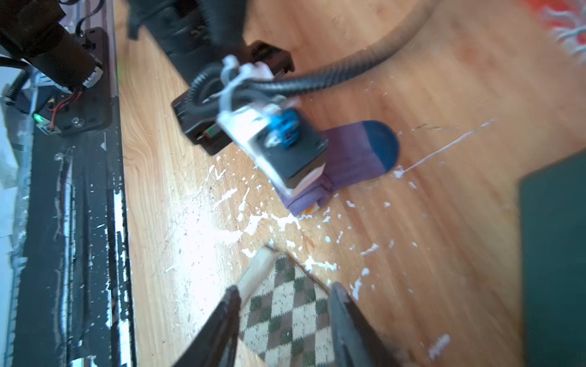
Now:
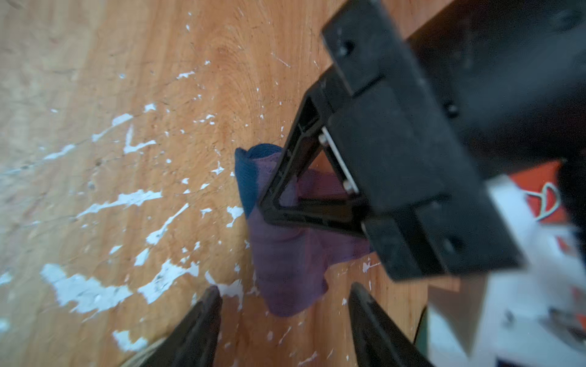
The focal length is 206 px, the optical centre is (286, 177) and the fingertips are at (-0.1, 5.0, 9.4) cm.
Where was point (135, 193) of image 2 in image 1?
[227, 193]
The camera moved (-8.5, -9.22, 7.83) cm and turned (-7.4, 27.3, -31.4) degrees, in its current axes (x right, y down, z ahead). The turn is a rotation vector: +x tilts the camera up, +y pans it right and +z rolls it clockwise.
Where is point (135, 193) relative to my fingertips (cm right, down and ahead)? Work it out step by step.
Same point in image 1: (227, 193)
Lens distortion: small
With the camera's turn undone = (227, 193) rotated by (7.4, -27.3, 31.4) degrees = (106, 91)
Disparity in y = 91 - 193 = -102 px
Pixels from centre = 91 - 177 = -86 px
Depth = (focal length · move down - pixels from centre · move ahead) / disparity = (206 · (-9.22) - (-86) · 7.83) / (-102) = (-1899.32 - (-673.38)) / (-102) = -1225.94 / (-102) = 12.0 cm
Right of the camera = (x - centre x) · depth / focal length = (135 - 286) · 12.0 / 206 = -8.8 cm
Down from the camera = (y - centre y) · depth / focal length = (193 - 177) · 12.0 / 206 = 0.9 cm
Offset = (right, down, depth) - fingertips = (-8.8, 0.9, 12.0) - (-0.1, 5.0, 9.4) = (-8.7, -4.1, 2.6) cm
Would the fingertips close on that exact spot? no
